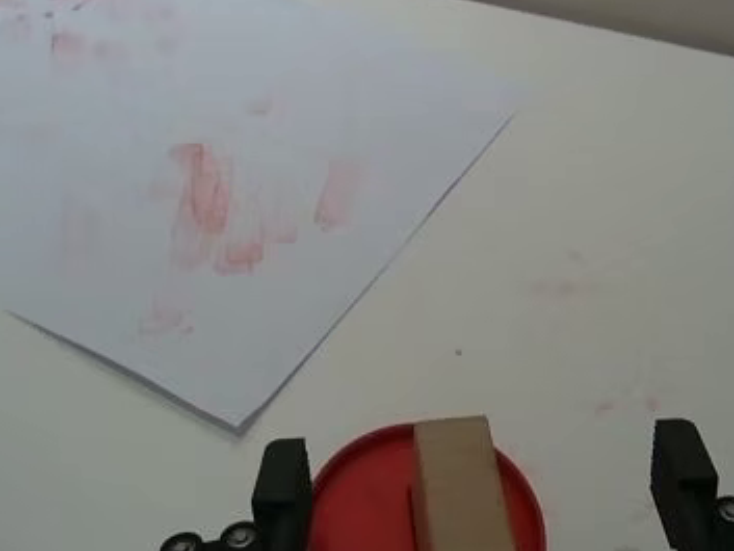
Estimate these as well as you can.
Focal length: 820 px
What distance is point (506, 260) from the camera at? [inches] Tell me briefly.

The camera is separated from point (506, 260) by 11.9 inches.

closest to cam between point (5, 460) and point (714, 300)? Tell me briefly.

Comparing point (5, 460) and point (714, 300), the smaller distance from the camera belongs to point (5, 460).

is point (244, 404) closer than 7.1 inches to the camera

no

Say how much deeper point (156, 88) sits than point (418, 396). [inches] Tell me briefly.

Depth-wise, point (156, 88) exceeds point (418, 396) by 3.3 inches.

What's the depth of point (42, 233) in this frame? [inches] Tell me briefly.

The range from the camera to point (42, 233) is 11.9 inches.

